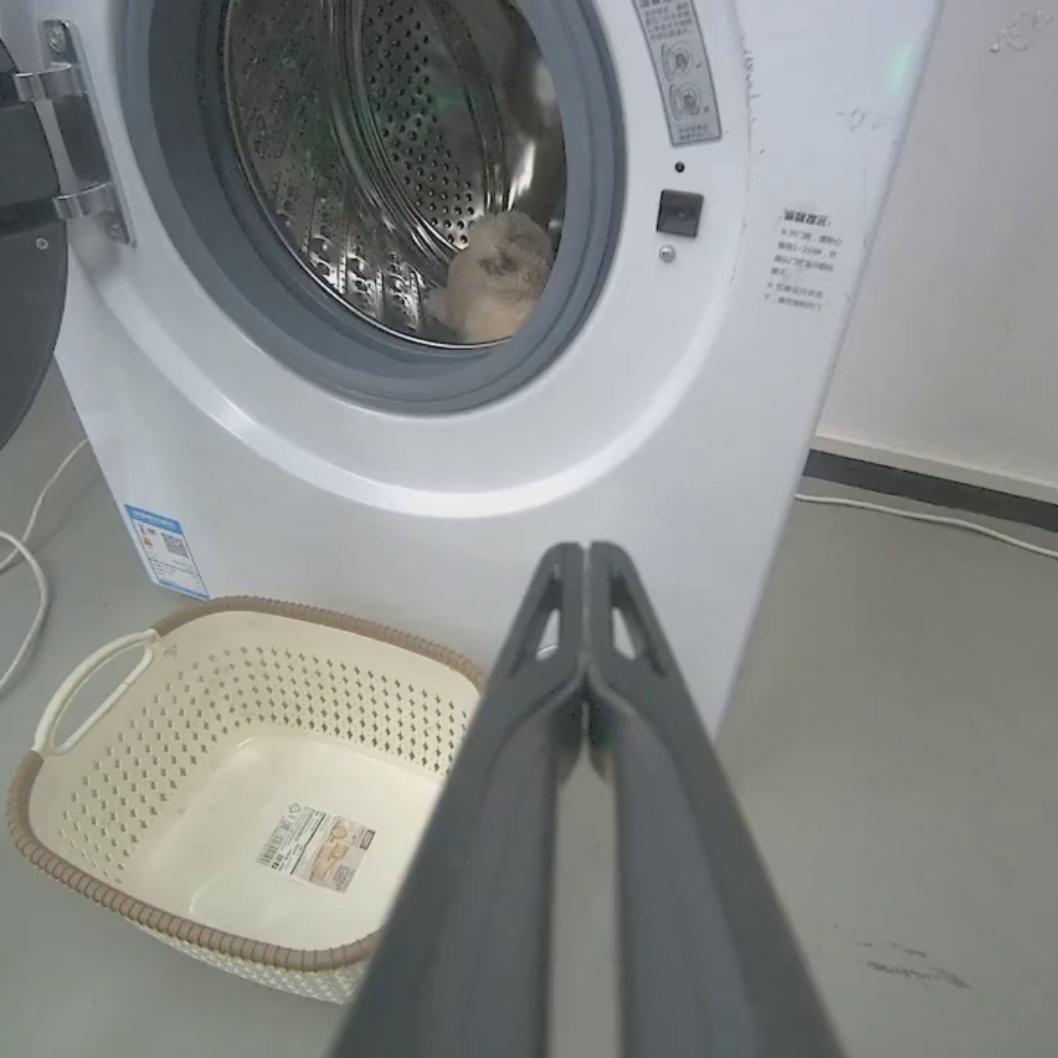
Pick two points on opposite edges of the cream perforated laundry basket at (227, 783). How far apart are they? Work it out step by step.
True size ≈ 25.5 cm
Edge pixels: (161, 940), (302, 607)
Size in pixels = √((302 − 161)² + (940 − 607)²) = 362 px
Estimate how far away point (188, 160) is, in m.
0.491
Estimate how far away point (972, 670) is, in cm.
77.6
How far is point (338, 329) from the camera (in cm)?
57.9
